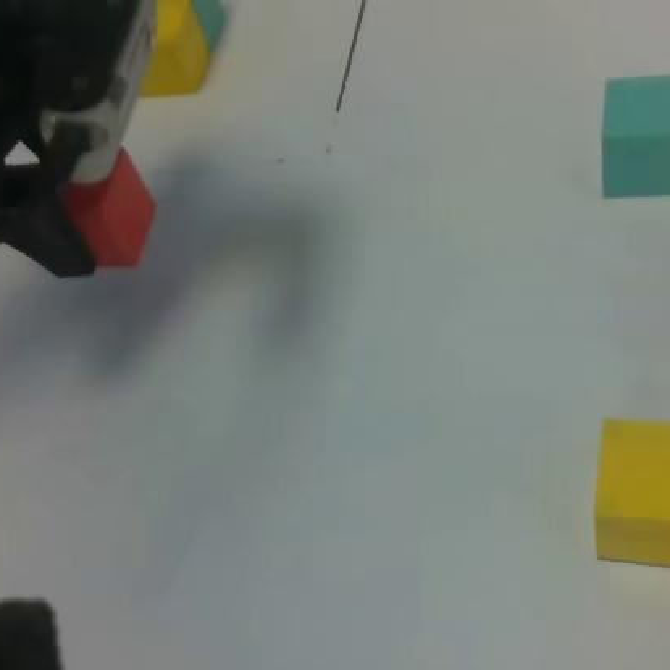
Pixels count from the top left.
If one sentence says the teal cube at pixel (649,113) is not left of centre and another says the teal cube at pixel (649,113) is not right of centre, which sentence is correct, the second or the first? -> the first
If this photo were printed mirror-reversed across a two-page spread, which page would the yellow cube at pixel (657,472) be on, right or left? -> left
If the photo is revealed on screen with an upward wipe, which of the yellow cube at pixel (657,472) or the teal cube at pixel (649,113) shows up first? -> the yellow cube
